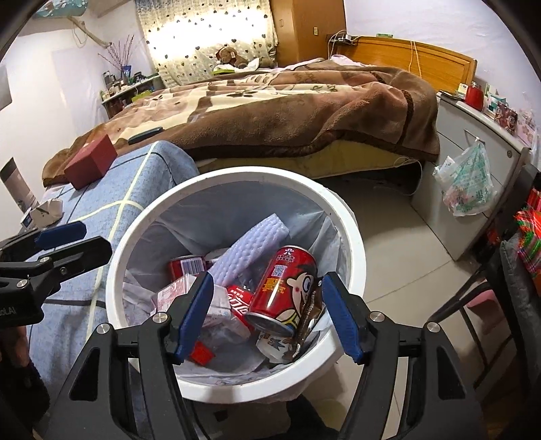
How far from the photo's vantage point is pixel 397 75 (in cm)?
57.9

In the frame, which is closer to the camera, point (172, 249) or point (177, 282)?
point (177, 282)

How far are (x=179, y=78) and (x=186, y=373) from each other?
2.69m

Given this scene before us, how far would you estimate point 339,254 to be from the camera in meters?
0.17

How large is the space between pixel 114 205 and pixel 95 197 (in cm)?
9.5

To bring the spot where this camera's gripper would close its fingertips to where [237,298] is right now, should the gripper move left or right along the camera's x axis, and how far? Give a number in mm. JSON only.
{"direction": "left", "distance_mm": 29}

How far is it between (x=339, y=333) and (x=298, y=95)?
68.0cm

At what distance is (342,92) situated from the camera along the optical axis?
1.911ft

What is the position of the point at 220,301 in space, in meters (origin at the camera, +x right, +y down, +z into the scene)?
(-0.042, 0.072, 0.186)

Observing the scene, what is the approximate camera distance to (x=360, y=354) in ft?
0.20

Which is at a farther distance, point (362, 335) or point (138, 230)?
point (138, 230)

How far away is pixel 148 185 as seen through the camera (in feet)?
0.95

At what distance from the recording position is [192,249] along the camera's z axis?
27.0cm

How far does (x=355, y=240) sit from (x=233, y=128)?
1.615ft

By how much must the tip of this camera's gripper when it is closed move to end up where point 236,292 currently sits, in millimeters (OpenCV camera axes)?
(-32, 33, 80)

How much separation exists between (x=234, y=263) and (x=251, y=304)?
0.06m

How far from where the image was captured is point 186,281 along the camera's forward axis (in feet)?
0.56

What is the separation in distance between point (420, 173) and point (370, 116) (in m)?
0.39

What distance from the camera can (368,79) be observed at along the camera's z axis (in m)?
0.65

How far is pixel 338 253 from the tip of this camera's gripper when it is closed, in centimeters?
7.7

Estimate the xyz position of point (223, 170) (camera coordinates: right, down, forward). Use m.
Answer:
(-0.051, -0.066, 0.243)

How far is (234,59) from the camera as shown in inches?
69.44

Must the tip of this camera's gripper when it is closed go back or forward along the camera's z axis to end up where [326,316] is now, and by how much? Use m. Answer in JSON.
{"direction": "forward", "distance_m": 0.022}

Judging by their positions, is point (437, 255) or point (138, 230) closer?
point (138, 230)

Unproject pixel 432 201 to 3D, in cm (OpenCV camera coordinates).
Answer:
(69.3, -10.1, 65.8)

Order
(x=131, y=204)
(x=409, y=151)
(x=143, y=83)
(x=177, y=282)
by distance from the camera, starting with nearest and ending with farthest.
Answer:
1. (x=177, y=282)
2. (x=131, y=204)
3. (x=409, y=151)
4. (x=143, y=83)

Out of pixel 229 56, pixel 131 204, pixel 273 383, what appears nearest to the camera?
pixel 273 383
